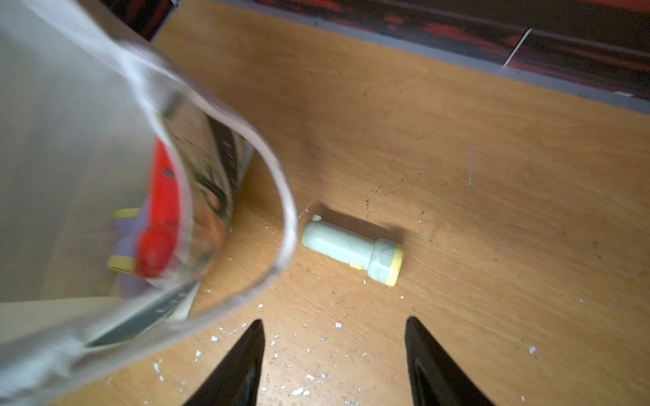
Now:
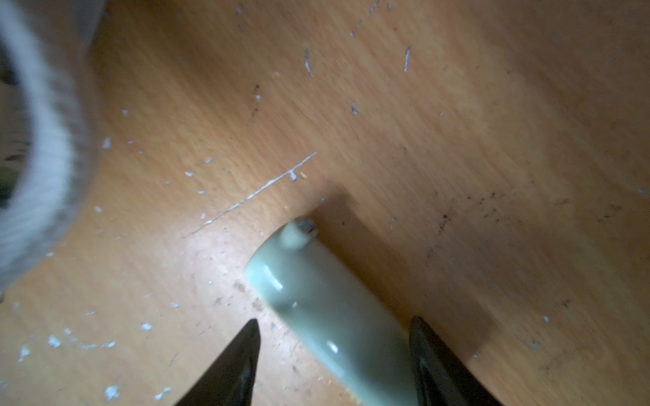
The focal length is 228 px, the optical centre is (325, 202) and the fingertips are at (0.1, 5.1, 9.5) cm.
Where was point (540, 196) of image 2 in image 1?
[394, 181]
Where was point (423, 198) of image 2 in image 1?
[357, 197]
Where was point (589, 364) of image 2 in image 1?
[444, 231]
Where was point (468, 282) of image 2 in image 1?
[385, 220]
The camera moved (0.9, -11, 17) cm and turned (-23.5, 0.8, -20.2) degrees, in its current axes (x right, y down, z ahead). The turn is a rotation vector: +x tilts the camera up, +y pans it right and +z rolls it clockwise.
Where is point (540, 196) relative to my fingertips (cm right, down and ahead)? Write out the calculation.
Same point in image 1: (394, 181)
Lens distortion: small
Corrected for the turn = (394, 181) rotated by (23.5, -0.8, 20.2) degrees = (419, 109)
Disparity in x = 419 - 540 = -121 px
Pixels from centre = 419 - 325 = 94 px
Depth = (focal length × move right - pixels from centre × move ahead) / disparity = (228 × 0.9 - 94 × 17) / (-121) = (205.2 - 1598) / (-121) = -1392.8 / (-121) = 11.5 cm
Right of the camera = (x - centre x) × depth / focal length = (540 - 325) × 11.5 / 228 = 10.8 cm
Down from the camera = (y - centre y) × depth / focal length = (196 - 202) × 11.5 / 228 = -0.3 cm
From the fingertips = (right, down, depth) - fingertips = (10.8, -0.3, 11.5) - (0.1, 5.1, 9.5) = (10.7, -5.4, 2.0) cm
Between the fingers? no
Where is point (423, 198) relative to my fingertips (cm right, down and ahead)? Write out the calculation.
Same point in image 1: (357, 197)
Lens distortion: small
Corrected for the turn = (357, 197) rotated by (23.5, -0.8, 20.2) degrees = (374, 112)
Disparity in y = 112 - 198 = -86 px
Pixels from centre = 112 - 202 = -90 px
Depth = (focal length × move down - pixels from centre × move ahead) / disparity = (228 × (-11) - (-90) × 17) / (-86) = (-2508 - (-1530)) / (-86) = -978 / (-86) = 11.4 cm
Right of the camera = (x - centre x) × depth / focal length = (423 - 325) × 11.4 / 228 = 4.9 cm
Down from the camera = (y - centre y) × depth / focal length = (198 - 202) × 11.4 / 228 = -0.2 cm
From the fingertips = (right, down, depth) - fingertips = (4.9, -0.2, 11.4) - (0.1, 5.1, 9.5) = (4.8, -5.3, 1.9) cm
Between the fingers? no
